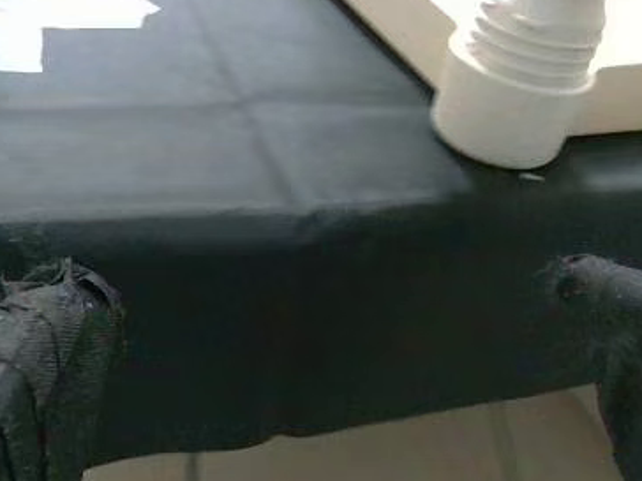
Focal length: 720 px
I want to know how far the spot at 270,261 is from the camera. Answer in centimeters. A rough figure will do. Just the number. Answer: 26
What's the depth to the spot at 323,282, in centimeters? A rough figure will do. Just the number. Answer: 27
In this photo, does the spot at 216,192 lie less than 19cm from the point the shot was taken from? Answer: No.
How far back from the lens is the spot at 307,171, in centimeters? A rough figure will do. Just the number. Answer: 27
How far does the spot at 193,44 lie from the point of view of this shot, in centimeters? A rough figure will do. Just the number. Answer: 34
Answer this for the image: the spot at 48,441 closer to the camera than the spot at 194,168? Answer: Yes.
